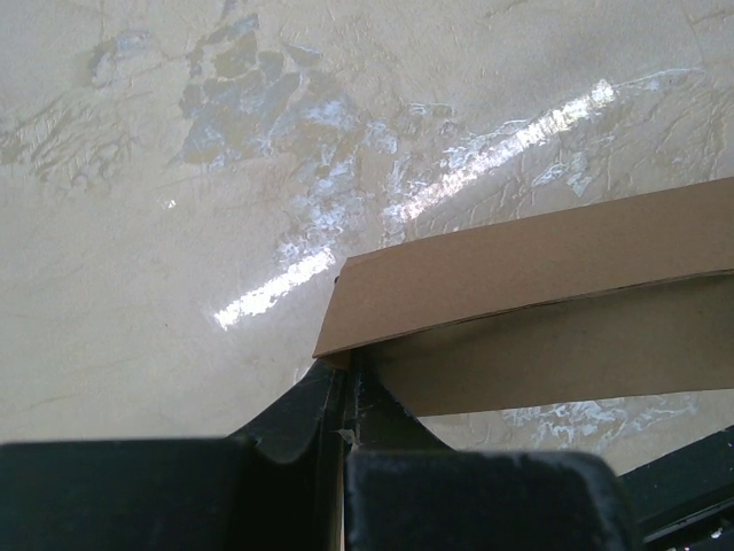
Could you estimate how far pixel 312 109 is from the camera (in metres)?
0.245

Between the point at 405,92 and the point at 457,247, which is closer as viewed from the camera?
the point at 457,247

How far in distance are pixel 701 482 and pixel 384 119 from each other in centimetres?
24.2

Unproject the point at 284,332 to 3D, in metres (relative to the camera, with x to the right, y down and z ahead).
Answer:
(-0.050, 0.030, 0.252)

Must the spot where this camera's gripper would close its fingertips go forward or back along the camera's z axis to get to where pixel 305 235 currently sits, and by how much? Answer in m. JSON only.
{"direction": "forward", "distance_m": 0.100}

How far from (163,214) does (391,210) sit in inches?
5.36

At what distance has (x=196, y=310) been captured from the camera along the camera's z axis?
0.261 metres

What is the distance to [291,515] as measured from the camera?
0.052m

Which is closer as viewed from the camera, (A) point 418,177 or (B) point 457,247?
(B) point 457,247

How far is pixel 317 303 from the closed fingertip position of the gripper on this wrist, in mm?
103

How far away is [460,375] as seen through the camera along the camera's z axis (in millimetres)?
144

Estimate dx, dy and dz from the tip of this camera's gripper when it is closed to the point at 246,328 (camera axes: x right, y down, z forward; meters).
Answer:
(-0.065, 0.004, 0.108)

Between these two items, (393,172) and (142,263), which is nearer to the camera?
(393,172)

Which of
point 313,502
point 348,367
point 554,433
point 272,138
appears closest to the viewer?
point 313,502

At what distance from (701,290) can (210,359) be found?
0.237 meters

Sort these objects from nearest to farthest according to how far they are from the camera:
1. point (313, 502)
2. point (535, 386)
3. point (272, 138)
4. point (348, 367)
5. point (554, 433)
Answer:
point (313, 502), point (348, 367), point (535, 386), point (554, 433), point (272, 138)

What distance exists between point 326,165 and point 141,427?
193 mm

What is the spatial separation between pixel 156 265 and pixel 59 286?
70 mm

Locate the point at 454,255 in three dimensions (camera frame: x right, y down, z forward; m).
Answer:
(0.023, -0.007, 0.129)

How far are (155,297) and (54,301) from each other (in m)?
0.072

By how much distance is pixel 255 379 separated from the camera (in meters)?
0.256

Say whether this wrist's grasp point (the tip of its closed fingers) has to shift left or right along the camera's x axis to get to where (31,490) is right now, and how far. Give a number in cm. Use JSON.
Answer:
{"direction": "left", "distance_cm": 1.6}

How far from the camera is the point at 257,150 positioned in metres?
0.251

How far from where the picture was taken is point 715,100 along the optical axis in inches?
8.27

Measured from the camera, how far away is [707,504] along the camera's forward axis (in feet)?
0.714

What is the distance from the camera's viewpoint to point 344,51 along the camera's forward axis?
241mm

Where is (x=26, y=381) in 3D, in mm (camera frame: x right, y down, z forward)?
(-224, 66, 284)
